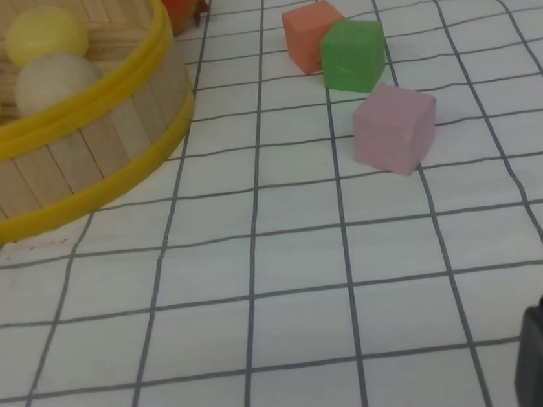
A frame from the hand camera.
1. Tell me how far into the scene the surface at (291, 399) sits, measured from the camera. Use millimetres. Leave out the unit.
261
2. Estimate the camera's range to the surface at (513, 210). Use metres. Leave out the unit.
0.315
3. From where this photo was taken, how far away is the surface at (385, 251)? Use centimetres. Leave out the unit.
31.0
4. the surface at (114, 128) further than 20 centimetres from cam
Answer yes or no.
Yes.
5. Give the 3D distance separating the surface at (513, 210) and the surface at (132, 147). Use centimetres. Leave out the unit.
23.1
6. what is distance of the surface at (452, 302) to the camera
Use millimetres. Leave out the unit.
278
